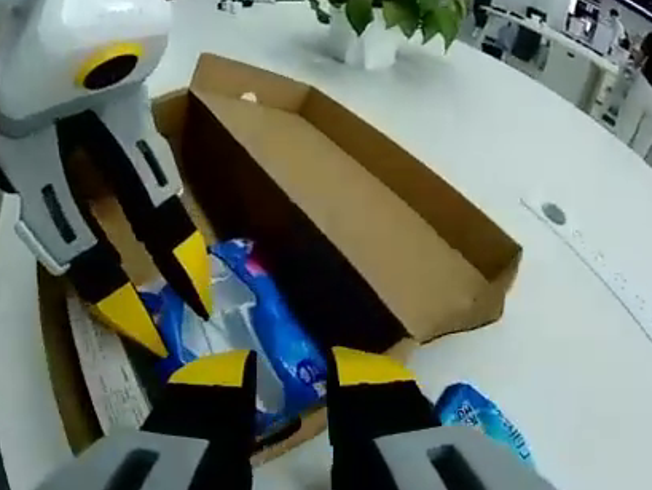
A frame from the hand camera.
The camera is separated from the point at 238,342 by 0.17 meters.
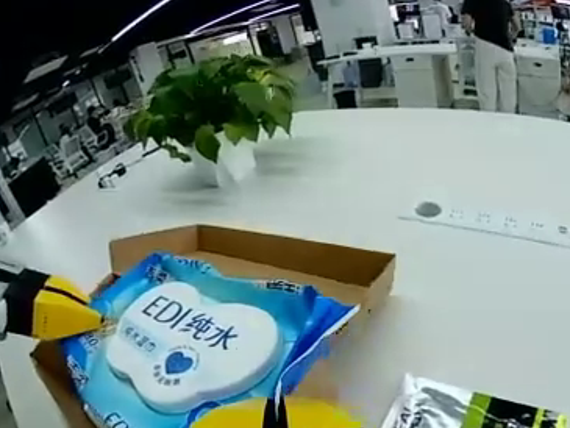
The camera is separated from the point at 156,96 by 0.57 meters.
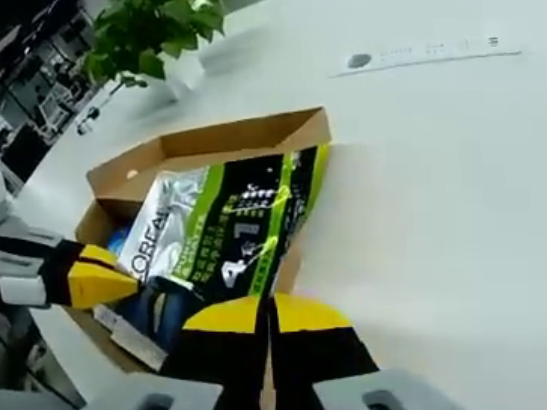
The camera is separated from the point at 436,26 by 0.40 meters.
